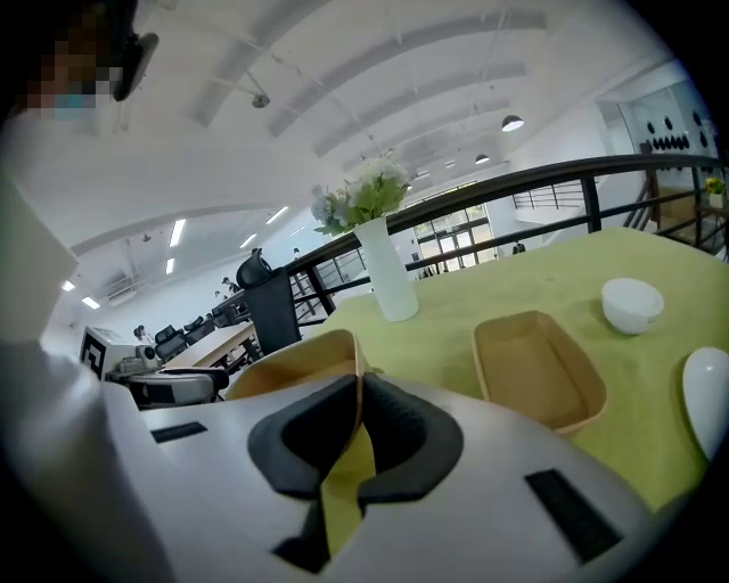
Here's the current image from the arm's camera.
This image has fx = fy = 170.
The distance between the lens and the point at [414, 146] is 428.0 centimeters.
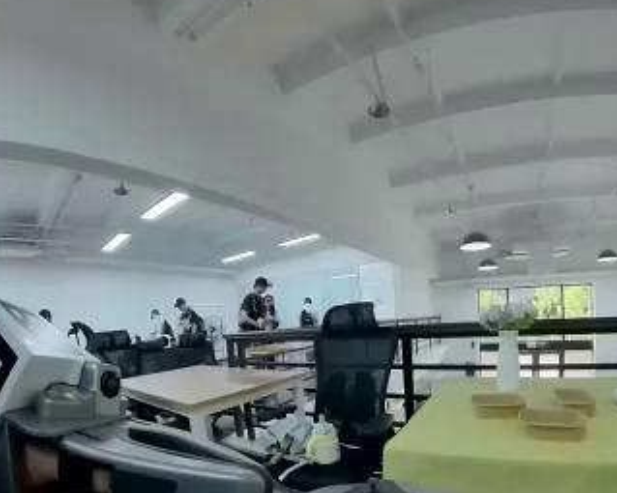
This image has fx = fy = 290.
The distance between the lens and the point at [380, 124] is 411.4 centimeters.
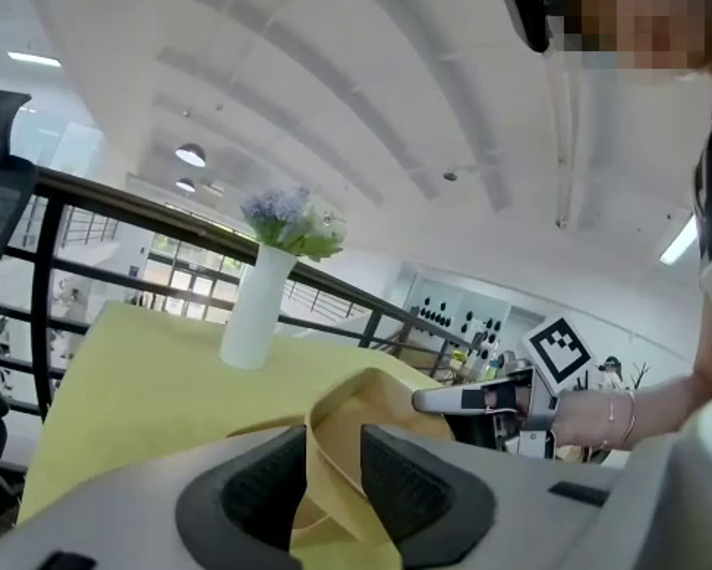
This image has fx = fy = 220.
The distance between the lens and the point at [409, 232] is 495.8 centimeters.
